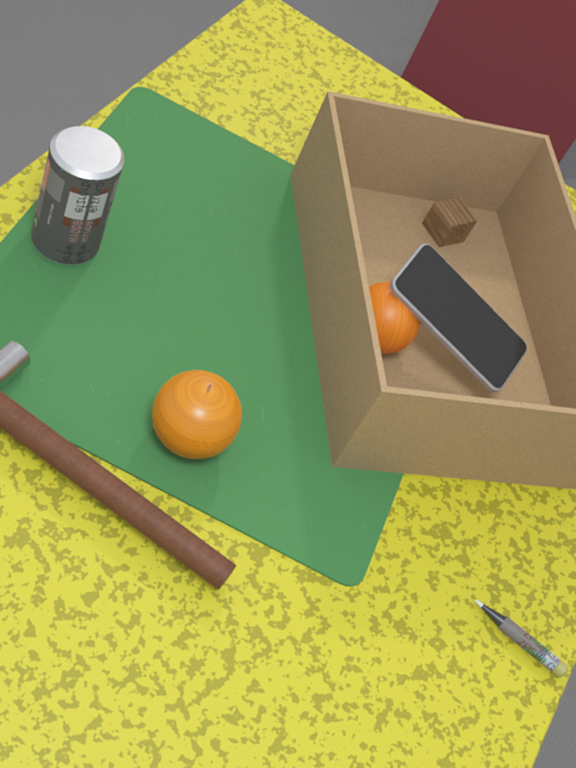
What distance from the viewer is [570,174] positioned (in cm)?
281.1

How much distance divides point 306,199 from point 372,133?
10.4 centimetres

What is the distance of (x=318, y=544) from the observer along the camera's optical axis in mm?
1001

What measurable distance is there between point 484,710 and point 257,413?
328mm

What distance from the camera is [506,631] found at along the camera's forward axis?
1003 millimetres

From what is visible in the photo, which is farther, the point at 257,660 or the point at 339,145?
the point at 339,145

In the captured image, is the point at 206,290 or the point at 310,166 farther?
the point at 310,166

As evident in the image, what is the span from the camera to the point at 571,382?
1.158 meters

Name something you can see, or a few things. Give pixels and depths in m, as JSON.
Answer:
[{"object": "can", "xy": [76, 194], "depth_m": 1.018}, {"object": "cube", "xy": [449, 222], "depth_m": 1.253}]

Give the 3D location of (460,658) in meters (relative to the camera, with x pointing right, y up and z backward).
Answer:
(0.147, -0.233, -0.982)

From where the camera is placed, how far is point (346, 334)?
1058mm

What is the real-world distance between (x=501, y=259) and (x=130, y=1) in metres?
1.655

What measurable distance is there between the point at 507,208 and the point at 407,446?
411mm

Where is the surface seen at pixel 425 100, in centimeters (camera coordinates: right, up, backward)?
(17.2, 35.4, -144.4)

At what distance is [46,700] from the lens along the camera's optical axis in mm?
847

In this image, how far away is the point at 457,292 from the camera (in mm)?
1131

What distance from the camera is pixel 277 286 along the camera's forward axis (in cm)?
116.8

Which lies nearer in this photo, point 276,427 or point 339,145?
point 276,427
